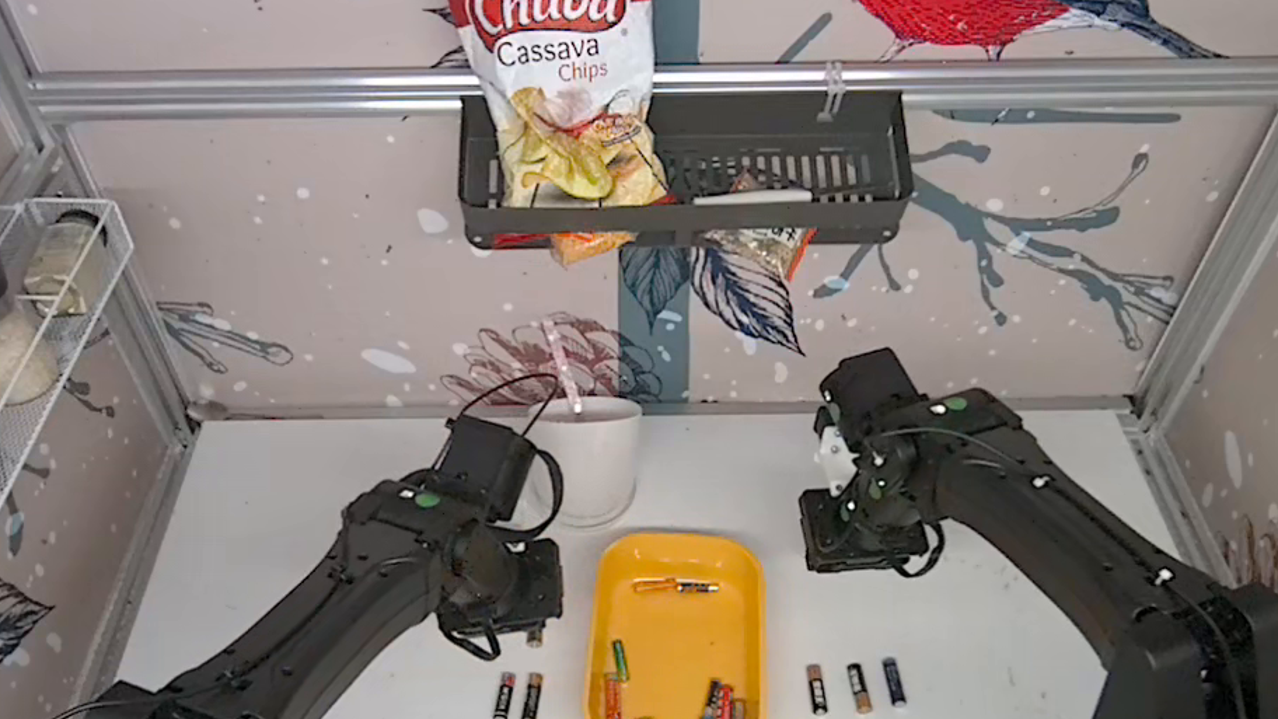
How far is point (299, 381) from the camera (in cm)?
125.1
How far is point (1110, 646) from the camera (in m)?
0.56
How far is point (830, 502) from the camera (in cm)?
86.0
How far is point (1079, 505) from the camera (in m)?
0.61
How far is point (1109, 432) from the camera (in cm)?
122.8
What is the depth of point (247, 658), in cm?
51.7
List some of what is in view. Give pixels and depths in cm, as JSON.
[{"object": "pink straw", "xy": [566, 384], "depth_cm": 109.9}]
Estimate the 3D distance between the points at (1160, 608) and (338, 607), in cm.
44.4
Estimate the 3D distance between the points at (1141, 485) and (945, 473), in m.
0.62
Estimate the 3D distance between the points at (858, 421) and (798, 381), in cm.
48.0
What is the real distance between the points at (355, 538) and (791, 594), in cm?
56.3
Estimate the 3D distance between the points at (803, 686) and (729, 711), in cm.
8.3
